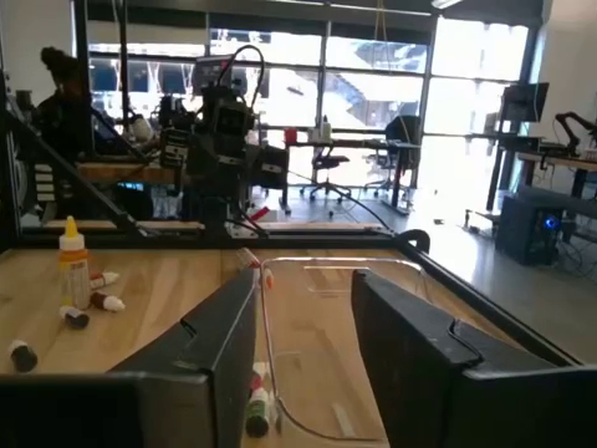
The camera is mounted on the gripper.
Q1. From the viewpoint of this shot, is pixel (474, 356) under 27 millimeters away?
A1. No.

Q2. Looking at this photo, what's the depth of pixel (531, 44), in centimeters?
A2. Somewhere near 445.2 centimeters.

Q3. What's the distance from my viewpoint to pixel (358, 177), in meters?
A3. Close to 4.275 meters.

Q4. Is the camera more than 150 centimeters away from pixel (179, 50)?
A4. Yes.

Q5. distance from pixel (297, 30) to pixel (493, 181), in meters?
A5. They're about 2.445 meters apart.

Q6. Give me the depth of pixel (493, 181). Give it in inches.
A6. Estimated at 164.7 inches.

